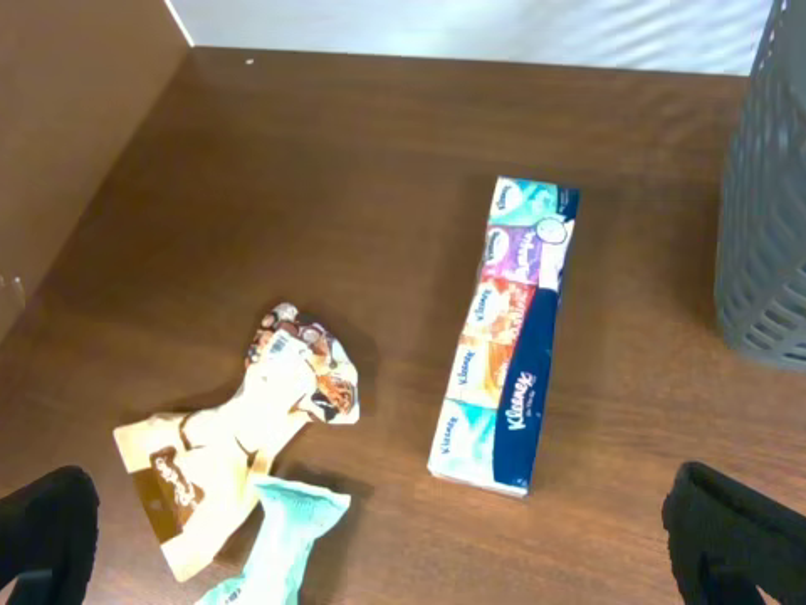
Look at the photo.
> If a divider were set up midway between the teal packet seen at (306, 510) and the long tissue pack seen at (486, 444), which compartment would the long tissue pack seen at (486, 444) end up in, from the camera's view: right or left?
Right
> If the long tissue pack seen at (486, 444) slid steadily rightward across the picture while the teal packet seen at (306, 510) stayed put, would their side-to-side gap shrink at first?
No
